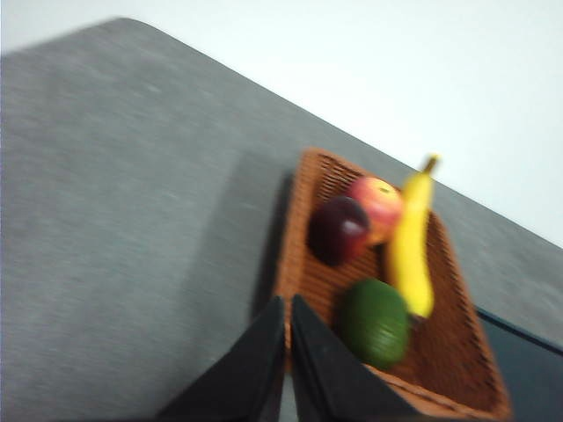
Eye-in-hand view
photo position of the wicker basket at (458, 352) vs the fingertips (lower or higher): lower
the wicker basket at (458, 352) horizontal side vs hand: right
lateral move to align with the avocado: 6.5 cm right
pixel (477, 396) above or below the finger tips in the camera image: below
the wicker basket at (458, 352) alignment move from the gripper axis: 14.4 cm right; 16.1 cm down
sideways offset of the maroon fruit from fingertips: 4.6 cm right
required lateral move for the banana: right
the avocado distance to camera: 30.2 cm
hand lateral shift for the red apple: 9.3 cm right
